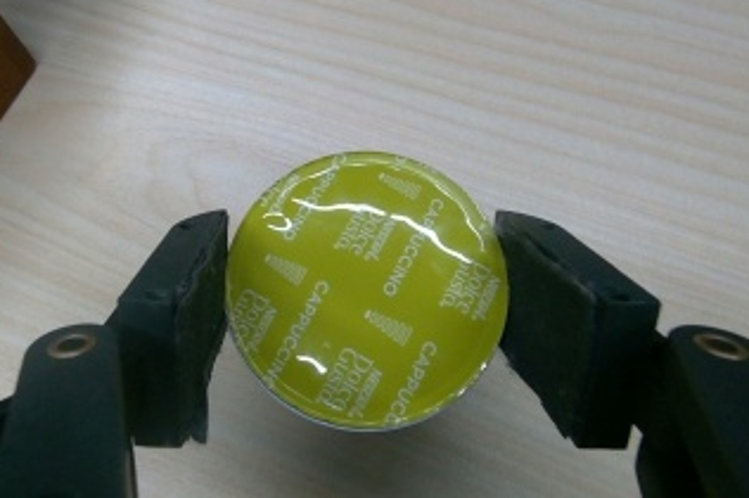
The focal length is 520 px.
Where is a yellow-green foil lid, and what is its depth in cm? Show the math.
Pixel: (368, 271)
Endpoints: (228, 290), (506, 290)
Apparent size = 506 - 228 = 278 px
True size: about 4.6 cm
Distance = focal length * true size / apparent size = 520 * 4.6 / 278 = 8.6 cm
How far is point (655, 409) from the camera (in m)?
0.066
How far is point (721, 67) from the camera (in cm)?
17.0
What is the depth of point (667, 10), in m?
0.180
